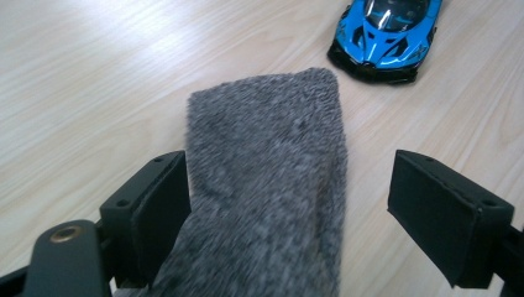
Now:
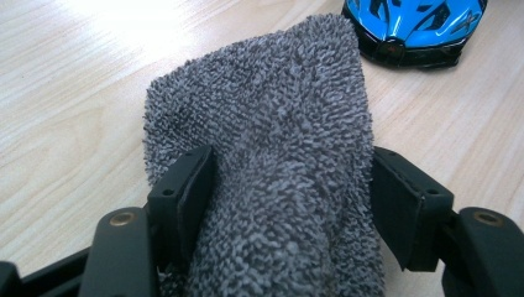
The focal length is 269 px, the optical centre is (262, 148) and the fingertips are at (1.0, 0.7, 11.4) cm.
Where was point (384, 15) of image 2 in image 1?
[363, 45]
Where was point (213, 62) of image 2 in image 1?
[243, 85]
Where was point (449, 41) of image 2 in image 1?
[407, 65]
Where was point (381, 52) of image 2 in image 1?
[360, 71]
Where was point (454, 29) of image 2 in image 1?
[410, 56]
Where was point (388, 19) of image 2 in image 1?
[365, 48]
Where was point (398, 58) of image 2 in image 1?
[372, 76]
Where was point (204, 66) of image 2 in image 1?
[236, 87]
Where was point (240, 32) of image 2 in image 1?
[251, 62]
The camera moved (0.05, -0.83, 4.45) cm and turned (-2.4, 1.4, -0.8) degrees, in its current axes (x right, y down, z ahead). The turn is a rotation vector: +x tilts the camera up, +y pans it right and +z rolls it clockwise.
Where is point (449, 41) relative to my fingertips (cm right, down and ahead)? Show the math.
In image 1: (407, 65)
Lens distortion: small
Without the rotation = (407, 65) rotated by (2.4, -1.4, 0.8) degrees = (402, 56)
Disparity in x = 402 - 449 = -47 px
Pixels from centre = 402 - 262 = 140 px
Depth = (focal length * move right - pixels from centre * move ahead) / disparity = (269 * 0.05 - 140 * 4.45) / (-47) = (13.45 - 623) / (-47) = -609.55 / (-47) = 13.0 cm
Right of the camera = (x - centre x) * depth / focal length = (449 - 262) * 13.0 / 269 = 9.0 cm
Down from the camera = (y - centre y) * depth / focal length = (41 - 148) * 13.0 / 269 = -5.2 cm
Offset = (right, down, depth) - fingertips = (9.0, -5.2, 13.0) - (1.0, 0.7, 11.4) = (8.0, -5.9, 1.6) cm
Between the fingers? no
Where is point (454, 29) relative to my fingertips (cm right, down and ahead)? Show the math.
In image 1: (410, 56)
Lens distortion: small
Without the rotation = (410, 56) rotated by (2.4, -1.4, 0.8) degrees = (405, 47)
Disparity in x = 405 - 454 = -49 px
Pixels from centre = 405 - 262 = 143 px
Depth = (focal length * move right - pixels from centre * move ahead) / disparity = (269 * 0.05 - 143 * 4.45) / (-49) = (13.45 - 636.35) / (-49) = -622.9 / (-49) = 12.7 cm
Right of the camera ~ 9.2 cm
Down from the camera ~ -5.7 cm
Offset = (right, down, depth) - fingertips = (9.2, -5.7, 12.7) - (1.0, 0.7, 11.4) = (8.2, -6.4, 1.3) cm
Between the fingers? no
